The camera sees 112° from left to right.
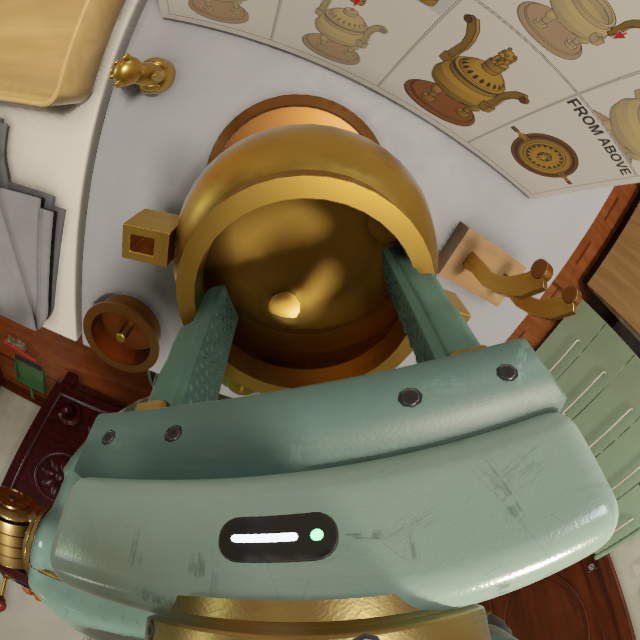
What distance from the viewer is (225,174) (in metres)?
0.121

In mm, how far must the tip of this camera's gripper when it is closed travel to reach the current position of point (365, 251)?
74

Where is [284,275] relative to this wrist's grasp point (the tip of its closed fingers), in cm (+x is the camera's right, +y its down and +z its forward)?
(-1.7, -1.3, 6.7)

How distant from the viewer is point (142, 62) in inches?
7.40

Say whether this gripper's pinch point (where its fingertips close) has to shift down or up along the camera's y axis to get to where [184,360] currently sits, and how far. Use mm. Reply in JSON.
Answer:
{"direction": "down", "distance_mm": 31}

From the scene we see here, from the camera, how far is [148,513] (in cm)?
4.7

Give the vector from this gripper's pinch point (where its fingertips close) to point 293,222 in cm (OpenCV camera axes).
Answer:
(-1.0, -4.4, 4.7)

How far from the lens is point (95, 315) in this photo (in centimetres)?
32.2

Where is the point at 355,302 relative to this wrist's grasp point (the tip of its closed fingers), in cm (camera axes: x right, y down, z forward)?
(3.1, 0.5, 7.0)

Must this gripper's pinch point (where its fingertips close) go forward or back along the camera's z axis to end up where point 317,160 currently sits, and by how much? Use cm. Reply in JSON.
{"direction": "back", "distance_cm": 3.5}

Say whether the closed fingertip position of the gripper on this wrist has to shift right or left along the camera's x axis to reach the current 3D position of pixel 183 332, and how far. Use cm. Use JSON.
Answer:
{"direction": "left", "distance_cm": 4.7}

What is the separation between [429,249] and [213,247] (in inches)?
4.98

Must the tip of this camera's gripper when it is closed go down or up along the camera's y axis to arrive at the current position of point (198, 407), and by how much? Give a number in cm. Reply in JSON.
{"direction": "down", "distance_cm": 3.7}

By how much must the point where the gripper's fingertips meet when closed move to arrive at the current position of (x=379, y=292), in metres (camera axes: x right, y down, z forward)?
(0.046, -0.002, 0.062)

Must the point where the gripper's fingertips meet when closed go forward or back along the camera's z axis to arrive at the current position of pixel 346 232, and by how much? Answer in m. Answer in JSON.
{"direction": "forward", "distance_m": 0.051}

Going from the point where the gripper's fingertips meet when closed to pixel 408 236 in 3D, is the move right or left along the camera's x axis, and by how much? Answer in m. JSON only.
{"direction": "right", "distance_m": 0.040}

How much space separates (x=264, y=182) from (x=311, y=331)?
0.442 feet

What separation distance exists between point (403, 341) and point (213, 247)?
4.94 inches

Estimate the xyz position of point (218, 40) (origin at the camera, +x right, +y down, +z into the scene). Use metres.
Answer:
(-0.090, -0.247, 0.205)

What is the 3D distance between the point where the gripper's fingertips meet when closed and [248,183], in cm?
5.5
